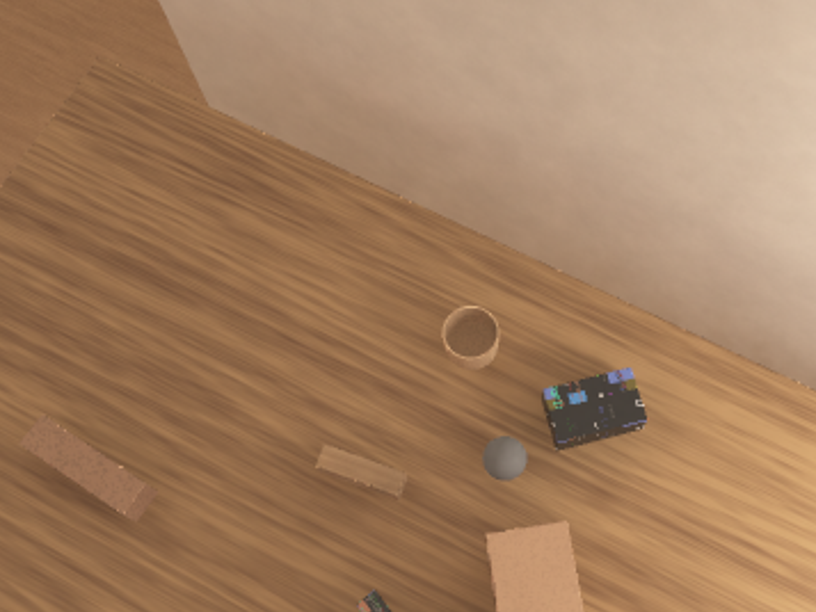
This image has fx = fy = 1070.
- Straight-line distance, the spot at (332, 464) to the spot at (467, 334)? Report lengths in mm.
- 178 mm
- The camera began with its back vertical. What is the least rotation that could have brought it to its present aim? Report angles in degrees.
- 68 degrees
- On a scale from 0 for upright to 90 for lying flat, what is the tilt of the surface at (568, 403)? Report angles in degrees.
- 90 degrees
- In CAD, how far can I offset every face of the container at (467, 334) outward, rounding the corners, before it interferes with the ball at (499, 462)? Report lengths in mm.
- 73 mm
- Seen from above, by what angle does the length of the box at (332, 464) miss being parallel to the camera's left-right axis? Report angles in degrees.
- 22 degrees
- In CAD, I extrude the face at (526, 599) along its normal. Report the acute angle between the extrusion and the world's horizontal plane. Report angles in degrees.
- 90 degrees
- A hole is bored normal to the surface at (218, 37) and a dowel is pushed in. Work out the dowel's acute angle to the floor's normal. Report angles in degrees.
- 90 degrees
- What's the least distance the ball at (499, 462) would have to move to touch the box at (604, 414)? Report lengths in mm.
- 29 mm
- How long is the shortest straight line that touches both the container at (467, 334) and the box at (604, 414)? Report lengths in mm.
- 59 mm
